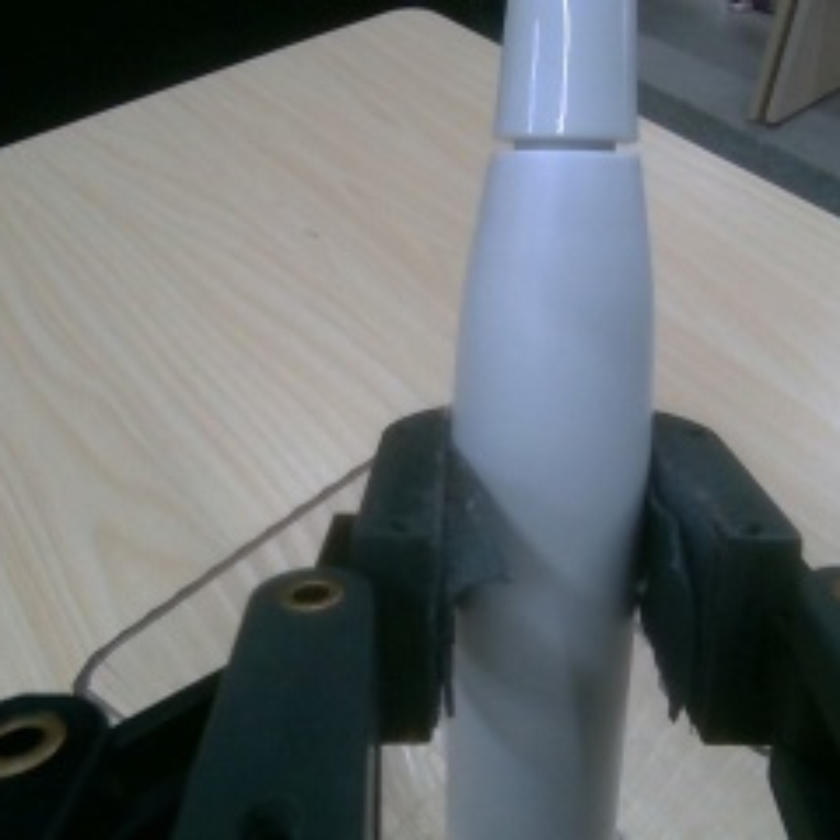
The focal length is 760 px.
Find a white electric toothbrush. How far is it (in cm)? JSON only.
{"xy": [551, 404], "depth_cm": 8.4}
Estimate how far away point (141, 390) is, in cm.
30.9
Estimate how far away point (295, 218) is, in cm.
38.0
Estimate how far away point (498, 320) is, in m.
0.084
